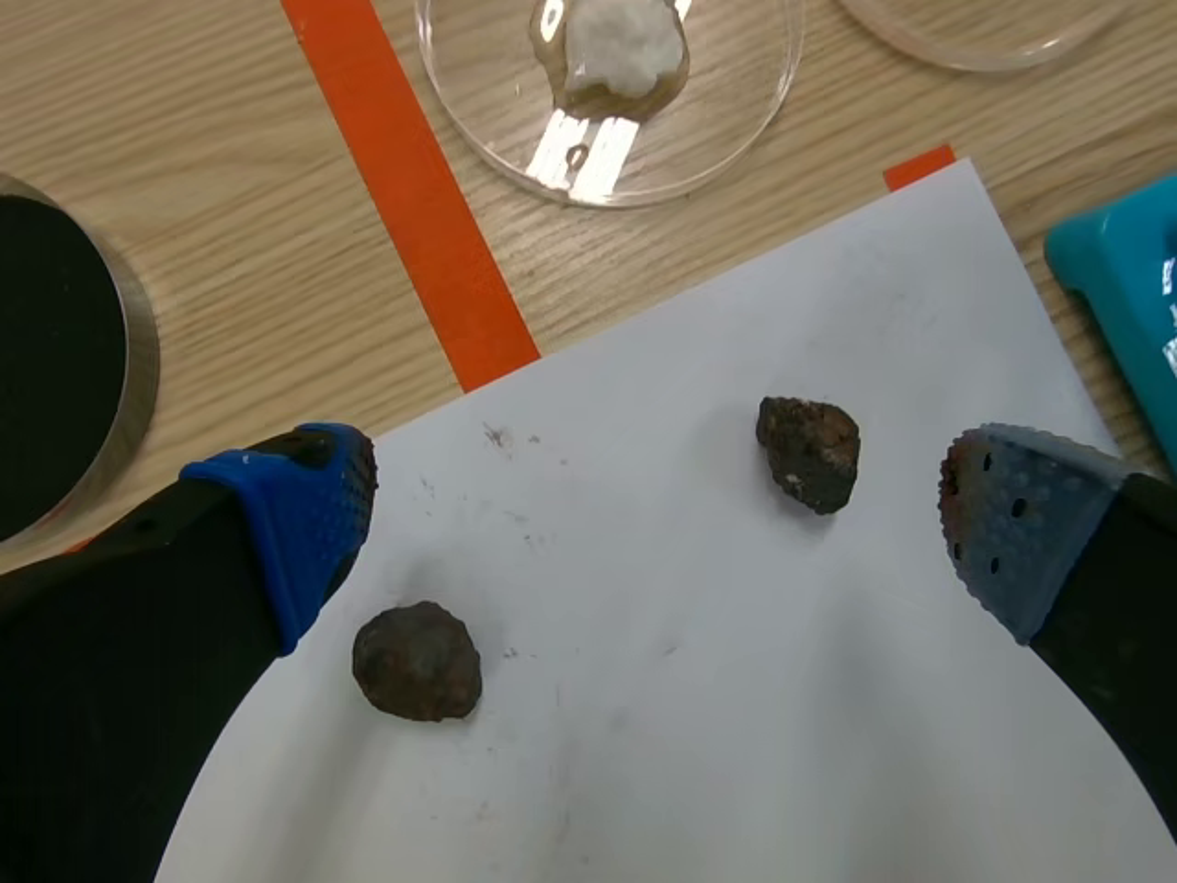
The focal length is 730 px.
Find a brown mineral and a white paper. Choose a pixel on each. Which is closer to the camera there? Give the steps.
Brown mineral: at (414, 657), depth ≈ 14.7 cm
White paper: at (745, 688), depth ≈ 16.9 cm
Depths: 14.7 < 16.9
Closer to the camera: brown mineral
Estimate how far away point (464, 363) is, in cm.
17.1
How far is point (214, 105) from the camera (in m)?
0.173
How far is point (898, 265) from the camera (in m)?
0.178
